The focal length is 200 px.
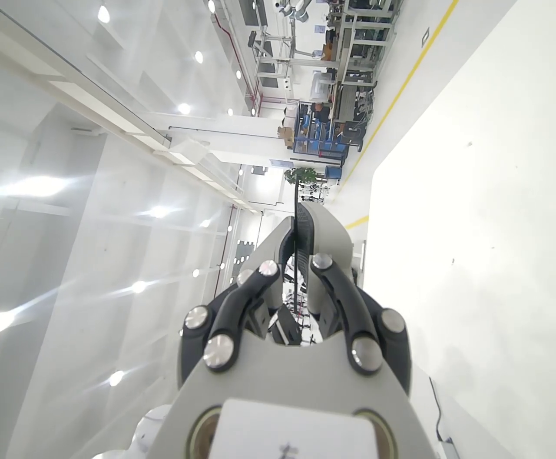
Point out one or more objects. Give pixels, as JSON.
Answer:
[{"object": "zip tie", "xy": [296, 196]}]

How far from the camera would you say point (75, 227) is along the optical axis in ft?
15.62

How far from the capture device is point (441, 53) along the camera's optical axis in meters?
1.64

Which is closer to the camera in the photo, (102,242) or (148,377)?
(102,242)

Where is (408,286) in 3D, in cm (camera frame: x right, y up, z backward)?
(26.7, -16.7, -45.1)

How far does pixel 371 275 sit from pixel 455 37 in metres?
2.02

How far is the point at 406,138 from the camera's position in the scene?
57.6 centimetres

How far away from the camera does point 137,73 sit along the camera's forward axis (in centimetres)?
537.3

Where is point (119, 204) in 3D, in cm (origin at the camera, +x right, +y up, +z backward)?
(-502.0, 29.3, -555.9)

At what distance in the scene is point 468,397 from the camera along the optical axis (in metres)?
0.27

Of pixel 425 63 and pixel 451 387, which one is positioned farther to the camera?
pixel 425 63

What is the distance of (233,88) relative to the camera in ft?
25.72

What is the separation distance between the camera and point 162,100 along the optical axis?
6.24 m

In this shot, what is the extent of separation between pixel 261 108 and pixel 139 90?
159.24 inches

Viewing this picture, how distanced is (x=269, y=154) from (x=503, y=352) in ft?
20.12

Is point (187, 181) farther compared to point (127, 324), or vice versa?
point (187, 181)

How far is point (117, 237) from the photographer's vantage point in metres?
5.49

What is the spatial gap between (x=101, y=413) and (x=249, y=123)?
8.59m
